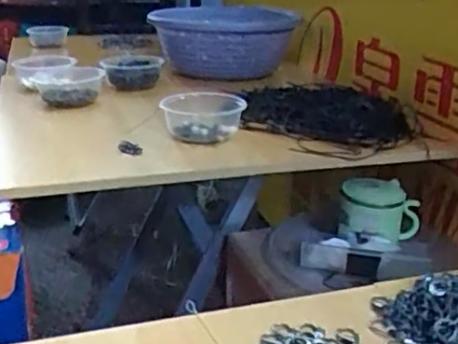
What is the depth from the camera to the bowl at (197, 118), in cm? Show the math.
Edges: (158, 105), (247, 105)
Actual size across the line of sight ≈ 12.0 cm
Size in pixels = 247 − 158 = 89 px
Focal length ≈ 630 px
Distance = focal length × actual size / size in pixels = 630 × 12.0 / 89 = 84.9 cm
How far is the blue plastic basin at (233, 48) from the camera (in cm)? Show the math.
Edges: (146, 20), (301, 20)
Actual size across the line of sight ≈ 29.5 cm
Size in pixels = 301 − 146 = 155 px
Distance = focal length × actual size / size in pixels = 630 × 29.5 / 155 = 119.9 cm
